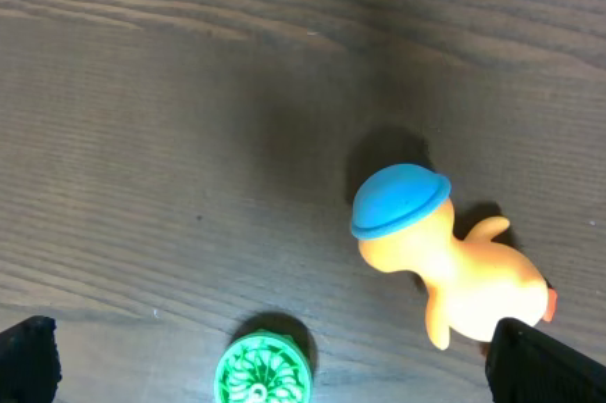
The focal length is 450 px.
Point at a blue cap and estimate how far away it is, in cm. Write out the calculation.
Location: (403, 191)
Endpoints: (353, 215), (443, 177)
Apparent size = √((443 - 353)² + (215 - 177)²) = 98 px
Actual size ≈ 4.7 cm
Depth = focal length × actual size / apparent size = 450 × 4.7 / 98 = 21.6 cm
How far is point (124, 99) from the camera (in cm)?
29.3
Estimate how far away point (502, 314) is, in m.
0.211
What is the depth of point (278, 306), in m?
0.262
